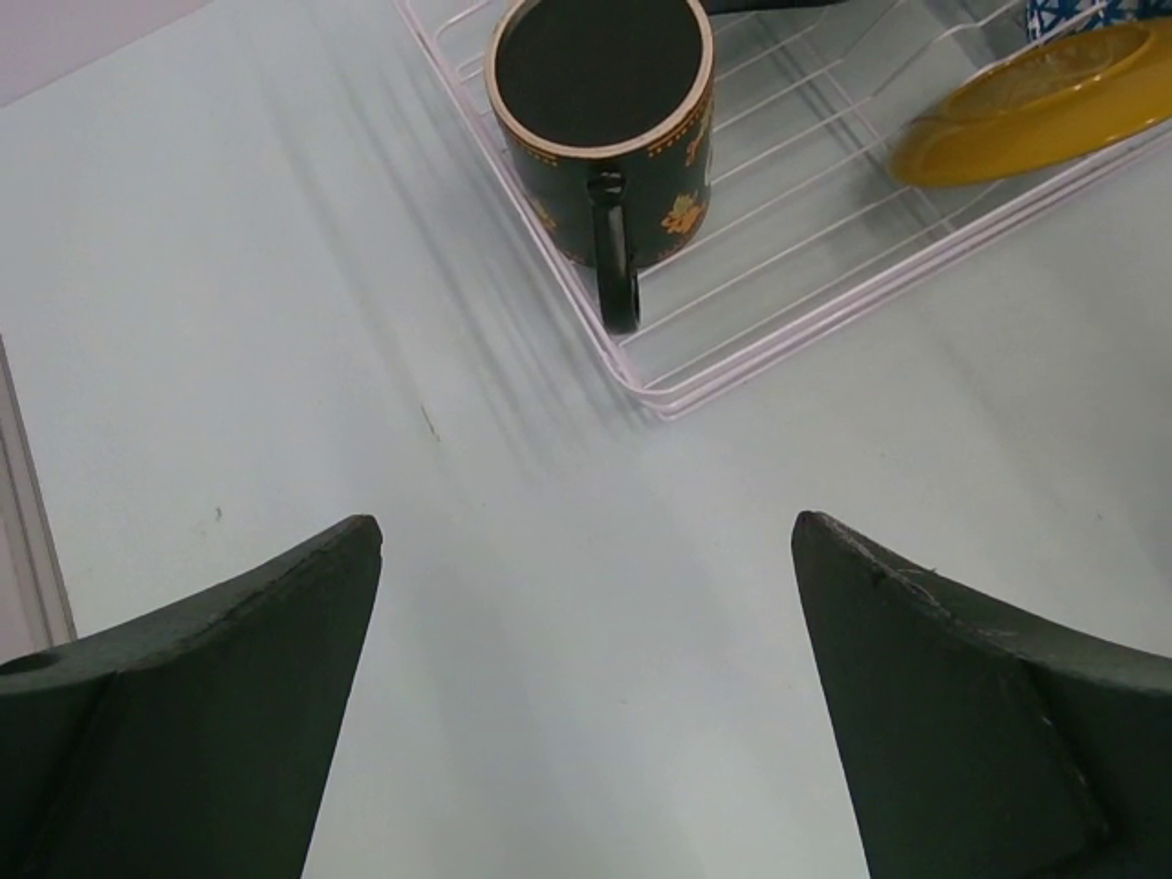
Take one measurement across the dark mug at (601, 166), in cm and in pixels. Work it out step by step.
Real size ≈ 9.7 cm
Opposite edges: (515, 166), (709, 166)
Size in pixels = 709 − 515 = 194 px
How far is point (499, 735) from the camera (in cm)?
37.5
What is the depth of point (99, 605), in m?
0.420
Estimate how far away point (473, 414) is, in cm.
42.1
